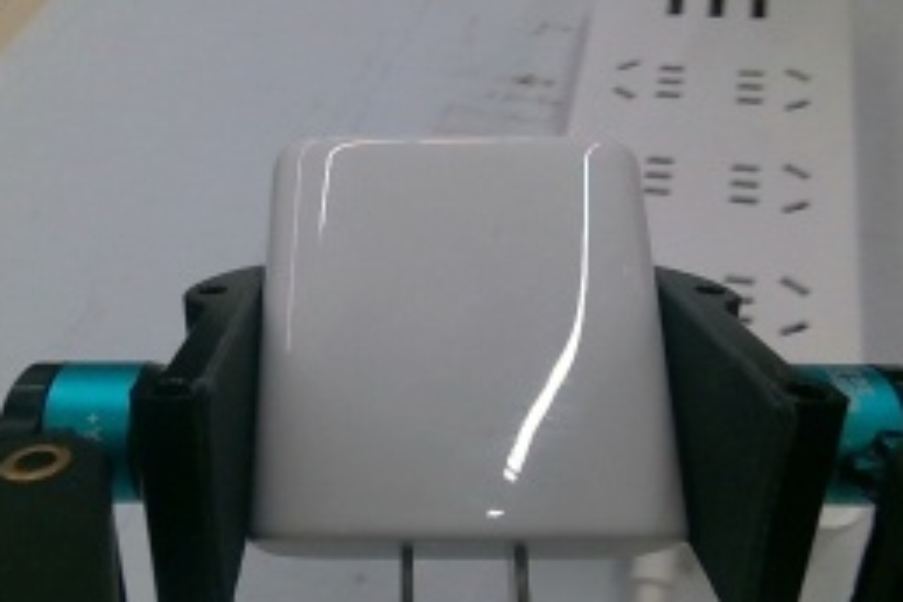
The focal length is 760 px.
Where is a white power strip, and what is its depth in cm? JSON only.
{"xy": [712, 82], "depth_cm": 25.2}
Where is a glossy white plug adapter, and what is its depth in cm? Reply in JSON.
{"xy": [463, 425], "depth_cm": 8.0}
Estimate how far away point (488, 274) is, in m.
0.08
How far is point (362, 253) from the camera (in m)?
0.08
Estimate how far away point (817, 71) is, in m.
0.25
